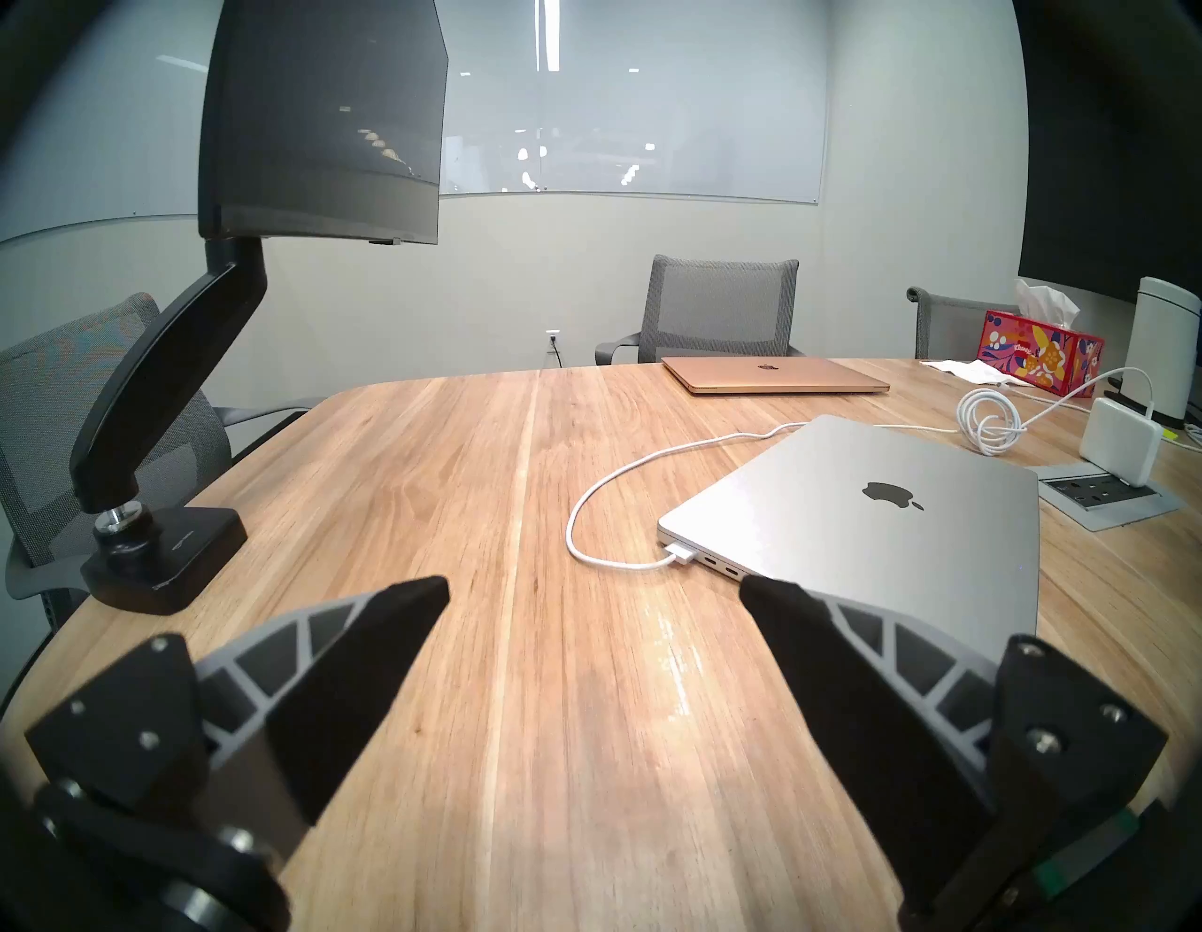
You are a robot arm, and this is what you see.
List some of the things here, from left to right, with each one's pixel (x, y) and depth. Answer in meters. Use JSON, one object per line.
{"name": "gray mesh chair", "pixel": [693, 307], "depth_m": 1.413}
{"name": "rose gold laptop", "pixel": [699, 375], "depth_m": 0.666}
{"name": "whiteboard", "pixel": [711, 97], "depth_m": 1.986}
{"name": "silver laptop", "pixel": [944, 537], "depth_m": 0.279}
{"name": "gray mesh chair", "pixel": [946, 328], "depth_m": 0.935}
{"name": "white charging cable", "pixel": [994, 434], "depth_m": 0.437}

